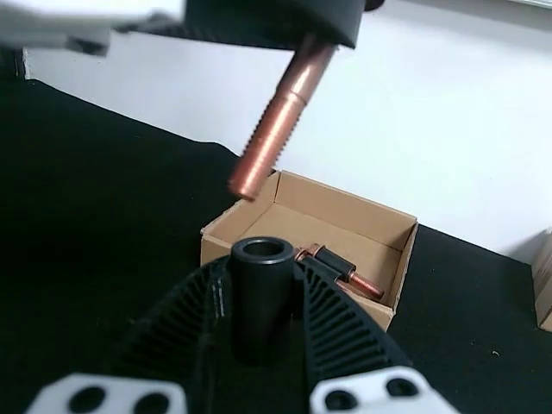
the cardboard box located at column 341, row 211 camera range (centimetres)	39.8
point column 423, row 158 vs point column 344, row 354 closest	point column 344, row 354
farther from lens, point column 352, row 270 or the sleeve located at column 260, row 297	point column 352, row 270
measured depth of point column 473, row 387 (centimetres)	27.4
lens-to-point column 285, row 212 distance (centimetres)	41.5
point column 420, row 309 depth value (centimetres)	33.4
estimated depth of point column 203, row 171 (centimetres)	47.2
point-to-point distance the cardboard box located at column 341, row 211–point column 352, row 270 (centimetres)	8.5
